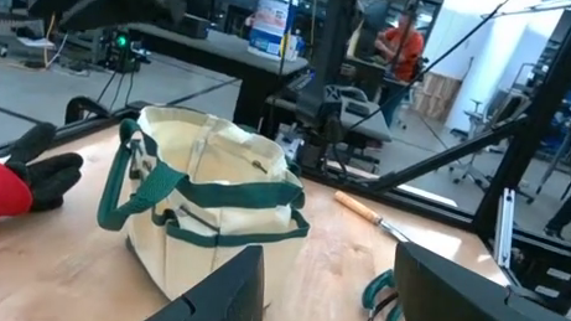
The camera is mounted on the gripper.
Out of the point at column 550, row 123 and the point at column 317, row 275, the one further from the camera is the point at column 550, row 123.
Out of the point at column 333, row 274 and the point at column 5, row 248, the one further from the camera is the point at column 333, row 274.
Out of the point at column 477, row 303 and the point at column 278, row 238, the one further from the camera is the point at column 278, row 238.
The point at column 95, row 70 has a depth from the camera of 167.5 in.
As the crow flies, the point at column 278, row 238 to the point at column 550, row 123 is 24.0 in.
